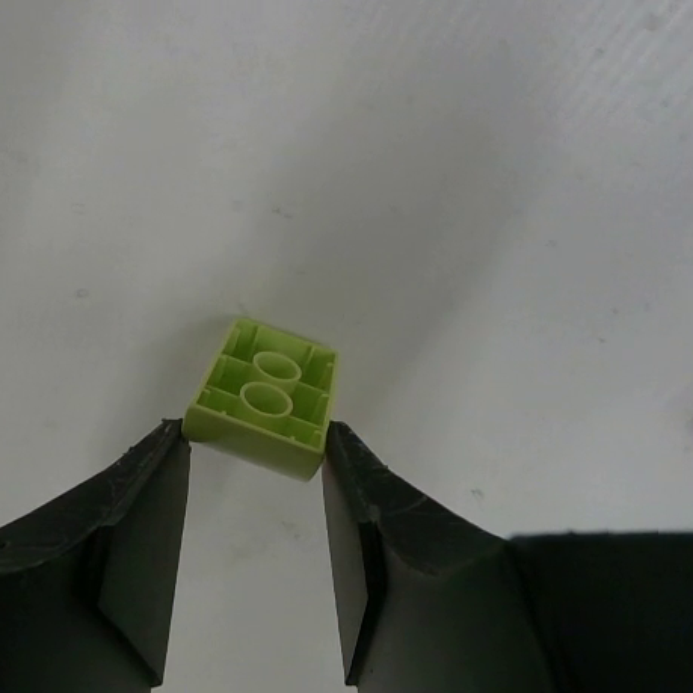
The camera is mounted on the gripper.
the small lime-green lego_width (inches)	1.2
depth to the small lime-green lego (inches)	5.5
